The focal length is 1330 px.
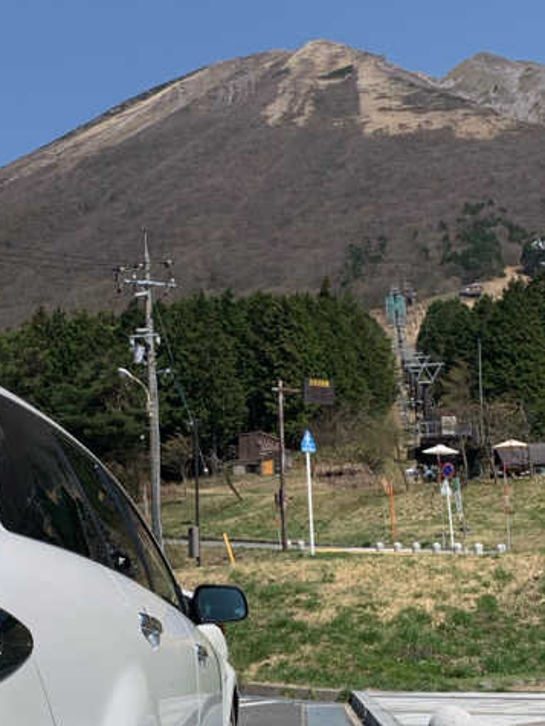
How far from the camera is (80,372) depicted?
256 ft

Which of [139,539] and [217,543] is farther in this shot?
[217,543]

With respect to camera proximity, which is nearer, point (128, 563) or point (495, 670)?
point (128, 563)

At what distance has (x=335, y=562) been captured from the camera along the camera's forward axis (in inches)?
1405

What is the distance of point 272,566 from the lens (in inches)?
1459

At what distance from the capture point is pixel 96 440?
76250mm

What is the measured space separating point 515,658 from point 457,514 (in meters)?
33.4

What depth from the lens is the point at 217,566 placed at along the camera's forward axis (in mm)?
42408

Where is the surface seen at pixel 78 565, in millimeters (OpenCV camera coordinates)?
(-459, 480, 3118)

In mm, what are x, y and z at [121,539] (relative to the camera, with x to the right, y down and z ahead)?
(-485, 566, 4232)

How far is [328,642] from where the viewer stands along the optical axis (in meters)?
25.5

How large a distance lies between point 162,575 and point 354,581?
27.0 m

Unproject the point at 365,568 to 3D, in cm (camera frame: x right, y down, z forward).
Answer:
(231, 513, 3319)

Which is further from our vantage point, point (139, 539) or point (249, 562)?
point (249, 562)

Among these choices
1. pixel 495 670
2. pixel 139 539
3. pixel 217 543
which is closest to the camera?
pixel 139 539

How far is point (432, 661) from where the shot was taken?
23.6 metres

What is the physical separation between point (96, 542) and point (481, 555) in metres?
31.8

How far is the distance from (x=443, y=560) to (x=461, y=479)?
4354cm

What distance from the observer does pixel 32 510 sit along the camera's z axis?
3082 millimetres

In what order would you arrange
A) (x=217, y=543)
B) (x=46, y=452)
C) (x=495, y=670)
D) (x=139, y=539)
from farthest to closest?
(x=217, y=543), (x=495, y=670), (x=139, y=539), (x=46, y=452)

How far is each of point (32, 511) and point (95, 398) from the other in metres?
75.5

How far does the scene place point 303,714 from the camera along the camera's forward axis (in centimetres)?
1608

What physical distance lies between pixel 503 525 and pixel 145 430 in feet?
100
